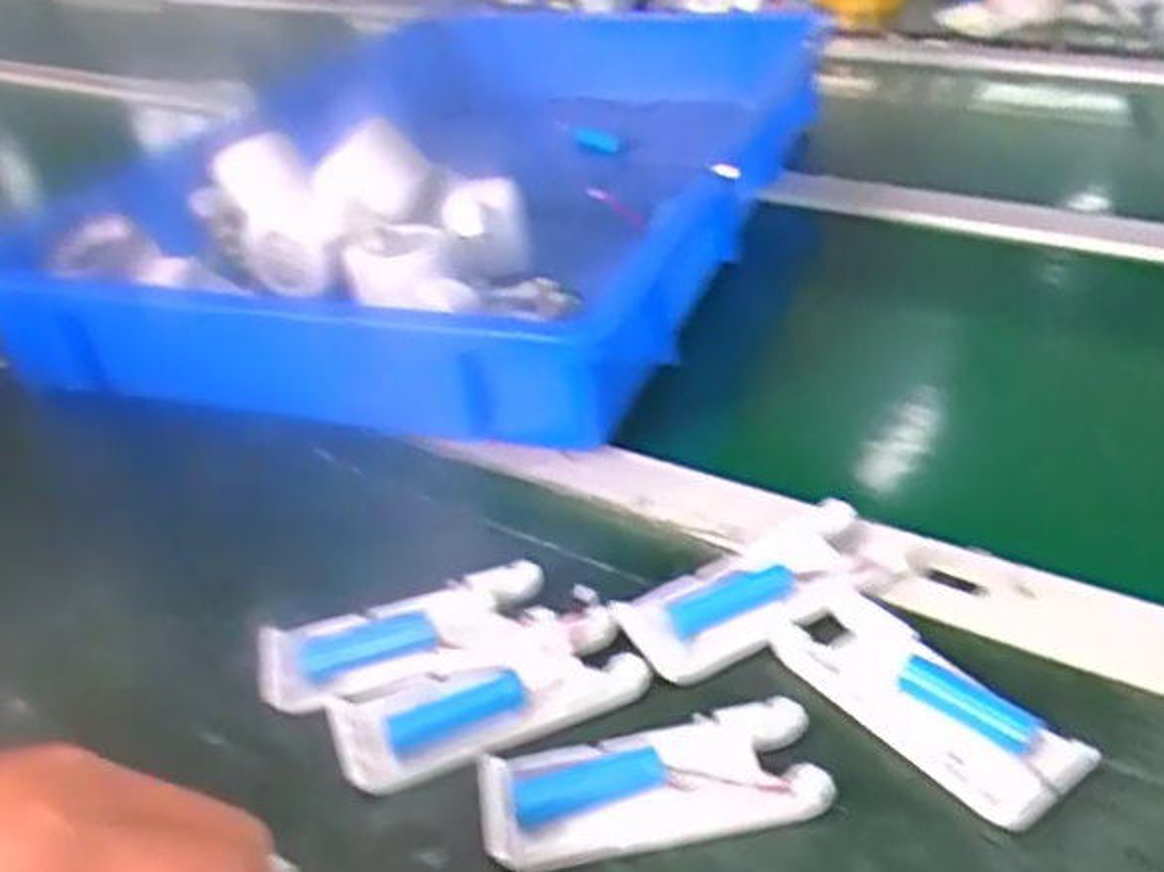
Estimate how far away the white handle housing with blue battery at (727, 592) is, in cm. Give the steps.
Endpoints: (624, 635), (858, 520)
True size ≈ 9.9 cm
Size in pixels = √((858 - 624)² + (635 - 520)²) = 261 px
Focal length ≈ 1130 px
Depth = focal length × true size / size in pixels = 1130 × 9.9 / 261 = 42.9 cm
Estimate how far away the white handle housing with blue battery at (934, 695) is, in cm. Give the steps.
Endpoints: (791, 624), (1058, 800)
True size ≈ 10.9 cm
Size in pixels = √((1058 - 791)² + (800 - 624)²) = 320 px
Depth = focal length × true size / size in pixels = 1130 × 10.9 / 320 = 38.5 cm
